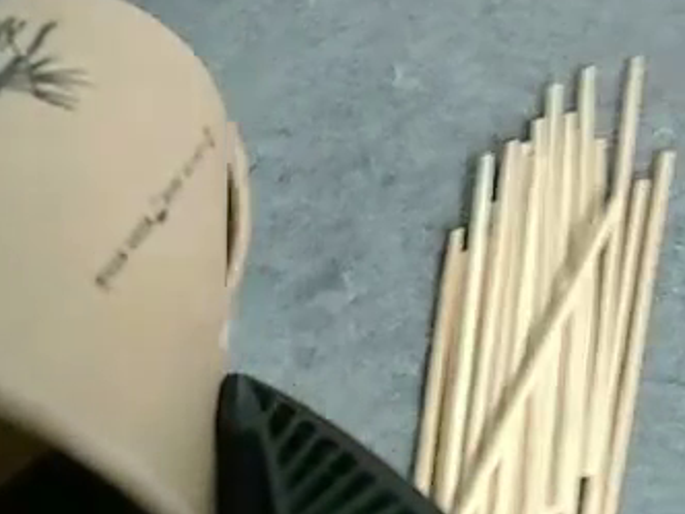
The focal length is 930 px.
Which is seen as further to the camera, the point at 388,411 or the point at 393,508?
the point at 388,411

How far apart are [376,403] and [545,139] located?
0.453 feet

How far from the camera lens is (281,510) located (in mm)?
102

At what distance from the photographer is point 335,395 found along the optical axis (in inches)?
13.94

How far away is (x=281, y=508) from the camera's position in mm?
103

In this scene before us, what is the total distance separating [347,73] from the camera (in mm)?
399

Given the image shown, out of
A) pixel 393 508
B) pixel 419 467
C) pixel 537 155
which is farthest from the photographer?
pixel 537 155

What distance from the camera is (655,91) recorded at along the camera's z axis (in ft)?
1.40

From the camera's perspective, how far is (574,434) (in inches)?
14.18

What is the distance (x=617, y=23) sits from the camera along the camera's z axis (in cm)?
43.4

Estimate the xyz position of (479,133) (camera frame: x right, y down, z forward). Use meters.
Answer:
(0.059, -0.053, 0.403)

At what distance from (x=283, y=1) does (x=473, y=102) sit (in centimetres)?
9.4

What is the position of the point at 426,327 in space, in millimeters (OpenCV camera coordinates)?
(33, 28, 371)

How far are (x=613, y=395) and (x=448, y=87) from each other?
144 mm

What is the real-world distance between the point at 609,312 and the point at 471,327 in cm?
6.0

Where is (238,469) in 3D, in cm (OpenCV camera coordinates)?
(-1.3, 2.7, 11.8)

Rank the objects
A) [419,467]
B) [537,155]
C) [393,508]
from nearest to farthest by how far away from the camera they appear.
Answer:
1. [393,508]
2. [419,467]
3. [537,155]

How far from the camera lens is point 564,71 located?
0.42 m

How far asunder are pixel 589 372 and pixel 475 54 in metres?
0.15

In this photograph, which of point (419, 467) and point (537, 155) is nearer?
point (419, 467)

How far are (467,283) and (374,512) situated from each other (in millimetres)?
276

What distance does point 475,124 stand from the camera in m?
0.40
